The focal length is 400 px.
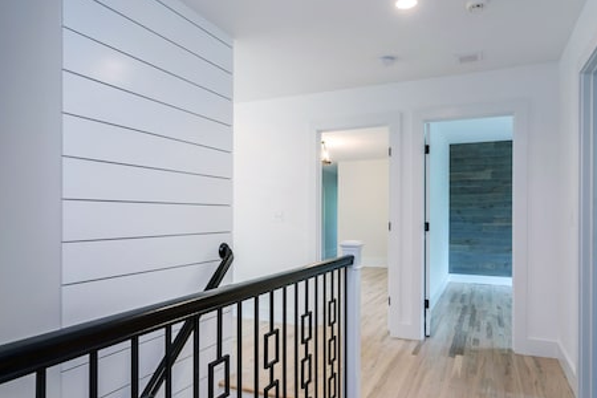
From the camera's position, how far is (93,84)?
1.89 metres

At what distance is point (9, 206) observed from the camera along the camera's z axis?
181 cm

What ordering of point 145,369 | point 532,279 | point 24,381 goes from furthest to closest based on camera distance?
point 532,279 → point 145,369 → point 24,381

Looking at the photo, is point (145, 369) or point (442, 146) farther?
point (442, 146)

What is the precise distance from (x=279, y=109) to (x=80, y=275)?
9.86 ft

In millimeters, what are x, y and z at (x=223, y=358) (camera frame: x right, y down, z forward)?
(-235, 507, 1243)

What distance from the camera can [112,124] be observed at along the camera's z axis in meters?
1.96

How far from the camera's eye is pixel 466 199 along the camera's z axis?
712cm

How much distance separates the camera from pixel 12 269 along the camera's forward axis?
178cm

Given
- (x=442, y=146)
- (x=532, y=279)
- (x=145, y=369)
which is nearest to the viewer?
(x=145, y=369)

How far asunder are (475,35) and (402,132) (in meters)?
1.16

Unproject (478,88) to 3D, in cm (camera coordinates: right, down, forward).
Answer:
(161, -98, 352)

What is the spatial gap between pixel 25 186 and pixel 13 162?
0.44 ft

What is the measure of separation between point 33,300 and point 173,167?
95 cm

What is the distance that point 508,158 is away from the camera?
6.74 meters

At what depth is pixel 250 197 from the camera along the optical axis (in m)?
4.43

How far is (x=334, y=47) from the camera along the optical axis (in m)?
3.03

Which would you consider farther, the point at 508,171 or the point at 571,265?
the point at 508,171

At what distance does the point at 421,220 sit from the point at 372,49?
5.21 feet

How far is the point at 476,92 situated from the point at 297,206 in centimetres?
201

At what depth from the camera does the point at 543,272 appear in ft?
10.7

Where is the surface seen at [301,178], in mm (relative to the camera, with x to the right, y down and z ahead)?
(43, -210, 4190)

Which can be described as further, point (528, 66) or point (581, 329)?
point (528, 66)
